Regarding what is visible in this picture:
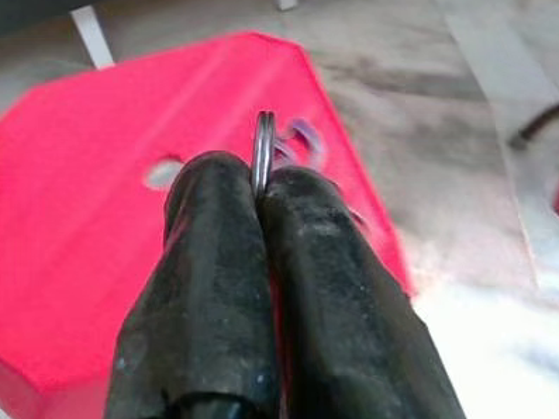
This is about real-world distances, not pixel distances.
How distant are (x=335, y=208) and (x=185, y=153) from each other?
336 millimetres

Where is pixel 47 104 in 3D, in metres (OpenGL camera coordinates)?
(-0.190, 0.086, -0.447)

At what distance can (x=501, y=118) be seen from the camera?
977 millimetres

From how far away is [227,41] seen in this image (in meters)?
0.473

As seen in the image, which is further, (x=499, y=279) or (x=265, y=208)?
(x=499, y=279)

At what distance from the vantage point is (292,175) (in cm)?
8.9

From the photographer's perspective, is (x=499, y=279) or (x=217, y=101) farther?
(x=499, y=279)

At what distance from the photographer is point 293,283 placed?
0.064 meters

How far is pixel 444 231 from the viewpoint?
0.872 metres

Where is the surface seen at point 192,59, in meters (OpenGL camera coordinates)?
(-0.073, 0.125, -0.463)

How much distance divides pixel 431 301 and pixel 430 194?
17.7cm

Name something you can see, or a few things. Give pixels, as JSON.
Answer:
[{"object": "metal key ring", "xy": [262, 138]}]

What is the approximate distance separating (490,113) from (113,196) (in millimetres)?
776

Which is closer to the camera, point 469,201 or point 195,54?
point 195,54

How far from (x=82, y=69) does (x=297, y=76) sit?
840 millimetres

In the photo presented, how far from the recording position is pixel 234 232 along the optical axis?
66mm

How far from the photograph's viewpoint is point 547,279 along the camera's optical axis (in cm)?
82.4

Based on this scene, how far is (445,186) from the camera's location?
0.913 metres
